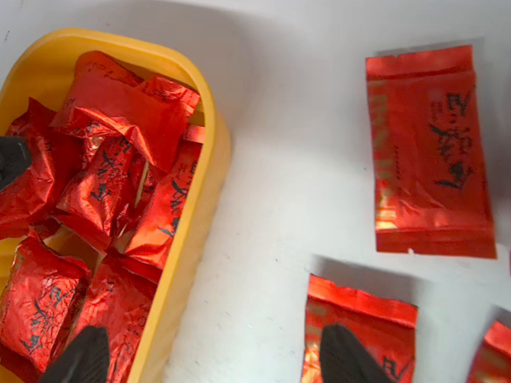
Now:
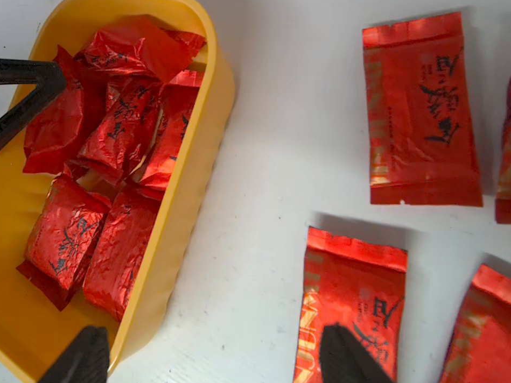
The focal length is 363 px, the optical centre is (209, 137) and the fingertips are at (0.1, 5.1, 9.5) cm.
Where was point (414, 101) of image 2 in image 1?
[423, 141]
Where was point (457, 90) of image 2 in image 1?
[469, 132]
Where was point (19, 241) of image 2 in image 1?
out of view
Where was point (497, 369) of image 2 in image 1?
out of view
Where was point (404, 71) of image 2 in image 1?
[411, 108]
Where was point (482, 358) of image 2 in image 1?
out of view
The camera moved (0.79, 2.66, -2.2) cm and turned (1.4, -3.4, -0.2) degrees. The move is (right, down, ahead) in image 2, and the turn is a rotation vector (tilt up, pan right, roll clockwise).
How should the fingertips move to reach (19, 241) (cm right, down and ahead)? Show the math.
Match in image 1: out of view, so can't triangulate
Depth ≈ 28.2 cm
Right of the camera ≈ -14.8 cm
Down from the camera ≈ 7.6 cm
Offset = (right, down, depth) - fingertips = (-14.8, 7.6, 28.2) - (0.1, 5.1, 9.5) = (-14.9, 2.5, 18.7) cm
Between the fingers? no
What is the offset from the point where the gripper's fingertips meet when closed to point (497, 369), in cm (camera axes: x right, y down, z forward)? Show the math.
Match in image 1: out of view, so can't triangulate
Depth ≈ 17.1 cm
Right of the camera ≈ 13.6 cm
Down from the camera ≈ 10.3 cm
Offset = (right, down, depth) - fingertips = (13.6, 10.3, 17.1) - (0.1, 5.1, 9.5) = (13.5, 5.2, 7.6) cm
Between the fingers? no
